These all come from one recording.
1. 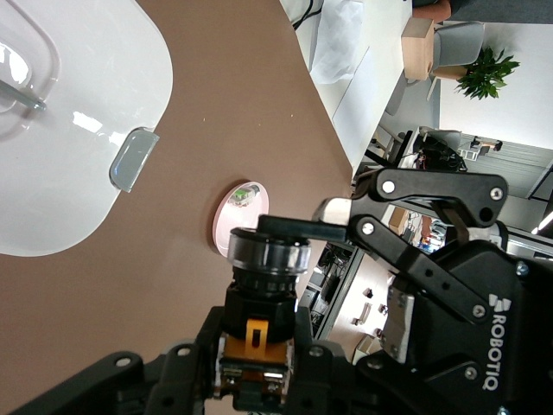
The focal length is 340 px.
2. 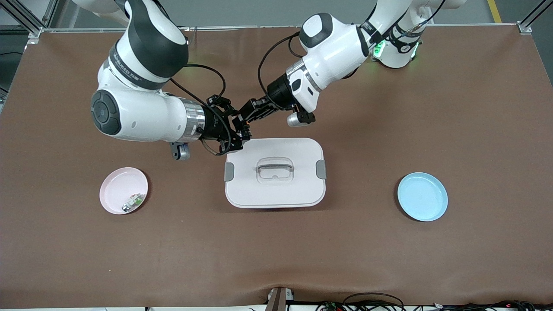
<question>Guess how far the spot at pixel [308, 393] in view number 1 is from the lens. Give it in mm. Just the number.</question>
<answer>90</answer>
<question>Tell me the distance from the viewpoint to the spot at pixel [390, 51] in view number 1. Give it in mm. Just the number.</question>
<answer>1237</answer>
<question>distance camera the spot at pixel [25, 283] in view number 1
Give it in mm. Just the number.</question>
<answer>421</answer>
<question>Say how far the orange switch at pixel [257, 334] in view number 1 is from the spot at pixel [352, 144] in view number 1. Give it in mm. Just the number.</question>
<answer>1163</answer>
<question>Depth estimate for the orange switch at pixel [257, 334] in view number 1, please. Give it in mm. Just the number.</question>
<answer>127</answer>
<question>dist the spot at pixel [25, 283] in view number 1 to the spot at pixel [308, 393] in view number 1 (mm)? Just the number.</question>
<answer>469</answer>
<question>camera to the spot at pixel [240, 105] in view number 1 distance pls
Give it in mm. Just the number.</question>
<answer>651</answer>
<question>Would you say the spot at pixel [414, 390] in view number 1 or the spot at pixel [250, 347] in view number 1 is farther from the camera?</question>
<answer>spot at pixel [250, 347] in view number 1</answer>
